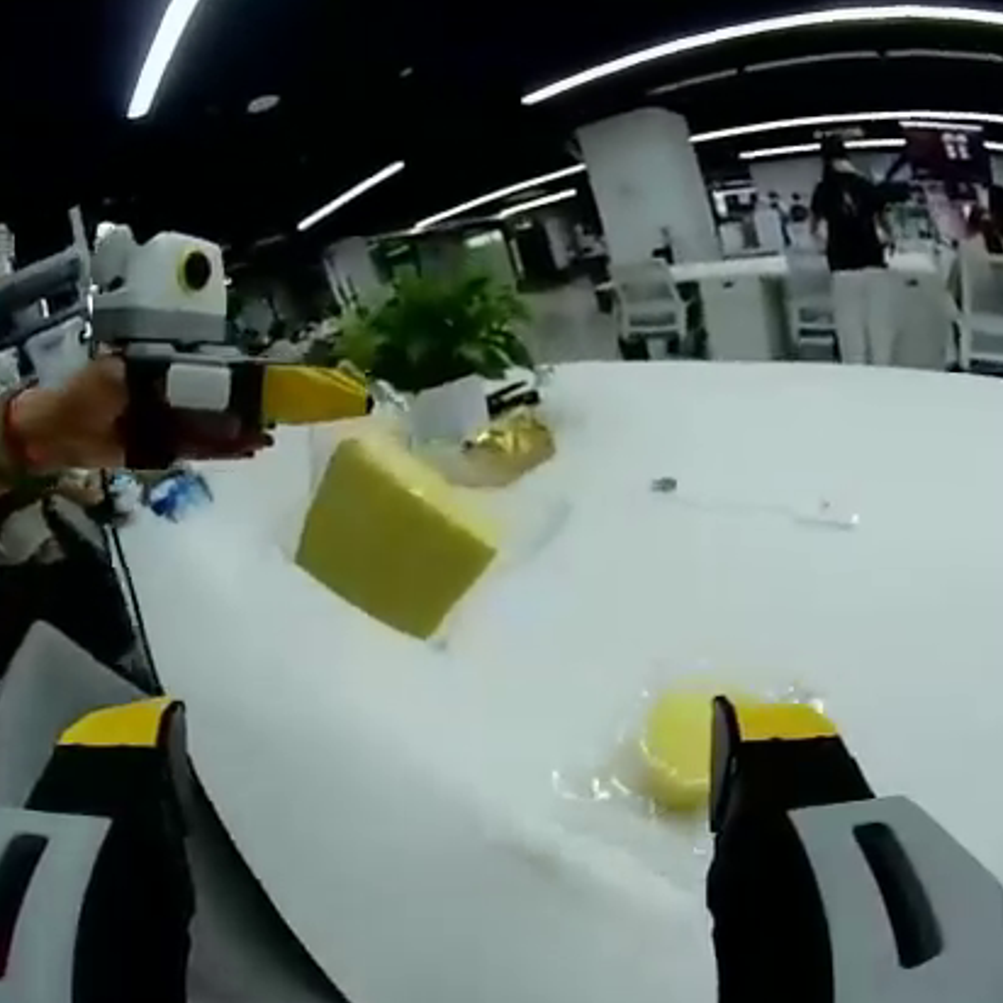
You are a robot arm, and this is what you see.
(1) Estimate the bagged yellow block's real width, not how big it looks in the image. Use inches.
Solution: 3.4 inches
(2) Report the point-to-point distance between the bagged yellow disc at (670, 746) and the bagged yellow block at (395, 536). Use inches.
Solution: 8.2 inches
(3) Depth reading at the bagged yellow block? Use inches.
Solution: 9.3 inches
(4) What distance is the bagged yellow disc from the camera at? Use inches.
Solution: 10.2 inches
